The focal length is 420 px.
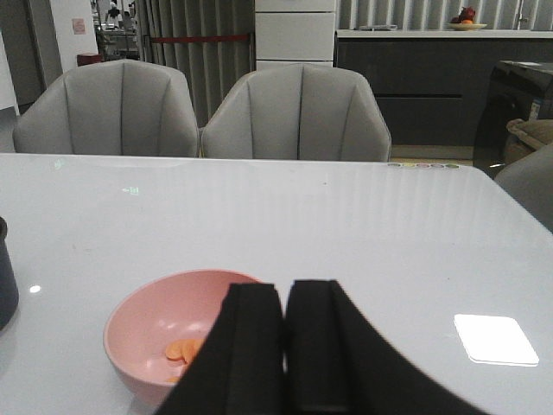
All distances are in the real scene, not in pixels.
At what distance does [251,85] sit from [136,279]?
848mm

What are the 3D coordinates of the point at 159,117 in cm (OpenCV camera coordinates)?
(-34.2, -23.1, 120.8)

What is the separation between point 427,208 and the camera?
2.263 ft

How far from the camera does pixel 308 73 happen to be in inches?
49.90

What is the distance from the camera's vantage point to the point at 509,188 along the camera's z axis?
0.807 meters

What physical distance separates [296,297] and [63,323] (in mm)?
401

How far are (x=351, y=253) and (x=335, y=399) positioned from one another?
483mm

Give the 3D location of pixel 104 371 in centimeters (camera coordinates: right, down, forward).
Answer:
(-15.1, 14.9, 36.7)

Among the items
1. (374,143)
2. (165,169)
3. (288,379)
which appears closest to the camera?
(288,379)

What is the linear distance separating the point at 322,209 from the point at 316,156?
587 millimetres

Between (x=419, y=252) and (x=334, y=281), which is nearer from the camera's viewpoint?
(x=334, y=281)

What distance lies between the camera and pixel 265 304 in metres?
0.101

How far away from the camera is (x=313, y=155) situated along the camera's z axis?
4.132 feet

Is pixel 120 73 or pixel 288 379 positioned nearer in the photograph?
pixel 288 379

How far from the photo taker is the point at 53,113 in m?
1.167

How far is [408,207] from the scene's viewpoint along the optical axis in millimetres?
698

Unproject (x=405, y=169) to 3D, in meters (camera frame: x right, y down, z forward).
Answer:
(0.259, -0.060, 0.872)

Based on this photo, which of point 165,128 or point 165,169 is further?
point 165,128

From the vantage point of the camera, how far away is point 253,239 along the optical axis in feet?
1.937

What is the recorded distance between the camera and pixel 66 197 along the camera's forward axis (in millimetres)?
746

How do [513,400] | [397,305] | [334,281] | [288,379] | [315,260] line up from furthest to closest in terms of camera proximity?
[315,260] → [397,305] → [513,400] → [334,281] → [288,379]

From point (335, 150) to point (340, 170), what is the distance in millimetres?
378

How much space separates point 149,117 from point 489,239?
95.6 centimetres
